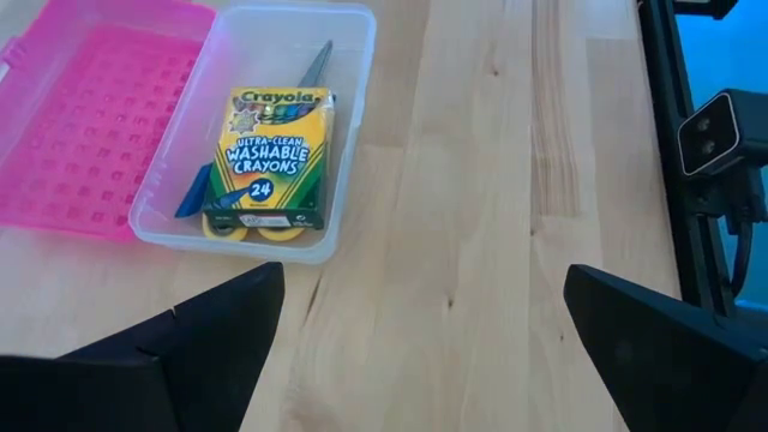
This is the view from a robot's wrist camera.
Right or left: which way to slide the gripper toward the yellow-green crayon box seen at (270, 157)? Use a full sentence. In the photo, the yellow-green crayon box seen at (270, 157) is found to the left of the gripper.
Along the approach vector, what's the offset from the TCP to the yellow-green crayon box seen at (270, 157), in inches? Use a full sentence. The yellow-green crayon box seen at (270, 157) lies ahead of the gripper tips, along the gripper axis, by 6.0 inches.
